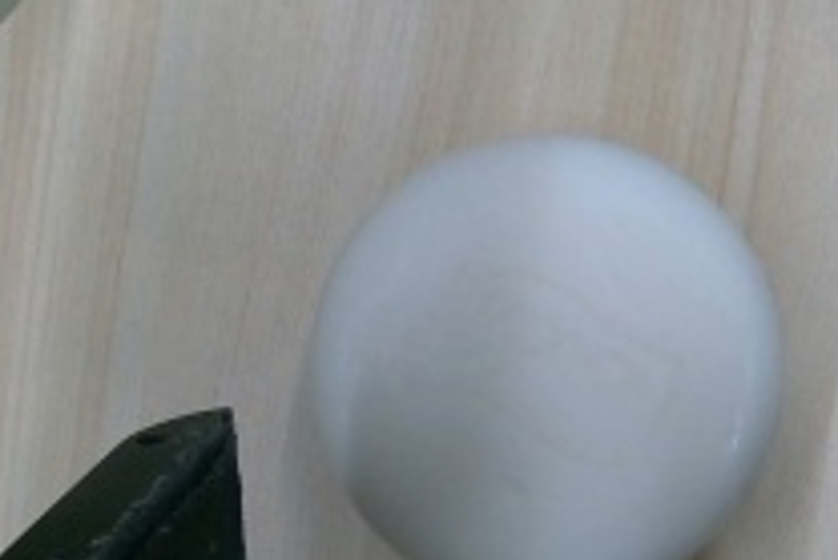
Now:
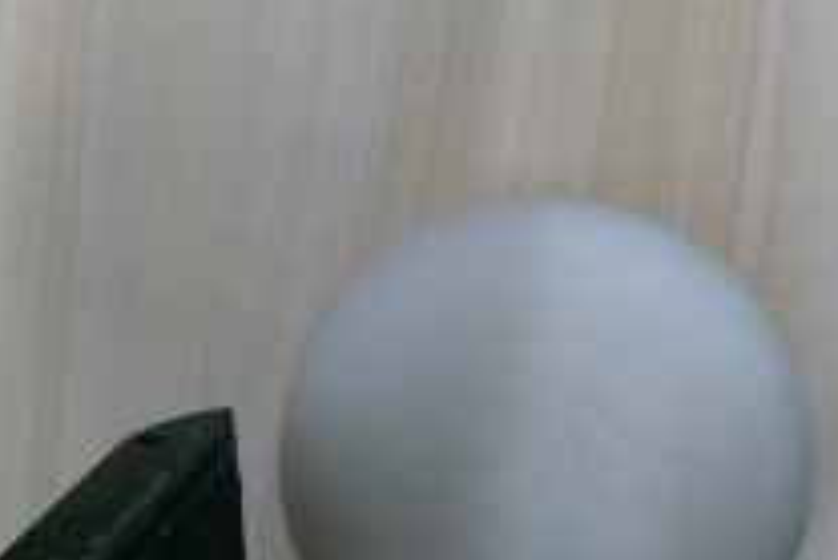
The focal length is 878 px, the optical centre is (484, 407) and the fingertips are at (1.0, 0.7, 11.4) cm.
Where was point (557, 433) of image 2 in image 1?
[557, 330]
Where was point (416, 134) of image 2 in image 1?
[444, 100]
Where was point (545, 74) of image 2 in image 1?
[561, 50]
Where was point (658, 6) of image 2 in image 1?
out of view
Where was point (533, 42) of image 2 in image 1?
[551, 22]
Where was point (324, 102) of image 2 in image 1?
[363, 71]
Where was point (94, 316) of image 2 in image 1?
[148, 254]
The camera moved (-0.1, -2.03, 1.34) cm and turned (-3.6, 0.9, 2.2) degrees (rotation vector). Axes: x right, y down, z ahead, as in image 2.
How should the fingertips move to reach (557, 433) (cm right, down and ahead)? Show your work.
Same point in image 1: (557, 330)
Lens distortion: small
Without the rotation = (557, 330) rotated by (3.6, -0.9, -2.2) degrees = (540, 272)
Shift in y = 272 - 433 = -161 px
Pixels from centre = 272 - 407 = -135 px
Depth = (focal length × move down - pixels from centre × move ahead) / shift = (878 × (-2.03) - (-135) × 1.34) / (-161) = (-1782.34 - (-180.9)) / (-161) = -1601.44 / (-161) = 9.9 cm
Right of the camera = (x - centre x) × depth / focal length = (557 - 484) × 9.9 / 878 = 0.8 cm
Down from the camera = (y - centre y) × depth / focal length = (433 - 407) × 9.9 / 878 = 0.3 cm
From the fingertips = (right, down, depth) - fingertips = (0.8, 0.3, 9.9) - (1.0, 0.7, 11.4) = (-0.2, -0.4, -1.5) cm
If I closed now, would that point be between the fingertips? yes
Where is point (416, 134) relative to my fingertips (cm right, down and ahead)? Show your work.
Same point in image 1: (444, 100)
Lens distortion: small
Without the rotation = (444, 100) rotated by (3.6, -0.9, -2.2) degrees = (416, 38)
Shift in y = 38 - 134 = -96 px
Pixels from centre = 38 - 407 = -369 px
Depth = (focal length × move down - pixels from centre × move ahead) / shift = (878 × (-2.03) - (-369) × 1.34) / (-96) = (-1782.34 - (-494.46)) / (-96) = -1287.88 / (-96) = 13.4 cm
Right of the camera = (x - centre x) × depth / focal length = (416 - 484) × 13.4 / 878 = -1.0 cm
Down from the camera = (y - centre y) × depth / focal length = (134 - 407) × 13.4 / 878 = -4.2 cm
From the fingertips = (right, down, depth) - fingertips = (-1.0, -4.2, 13.4) - (1.0, 0.7, 11.4) = (-2.0, -4.9, 2.0) cm
If I closed now, would that point be between the fingertips? no
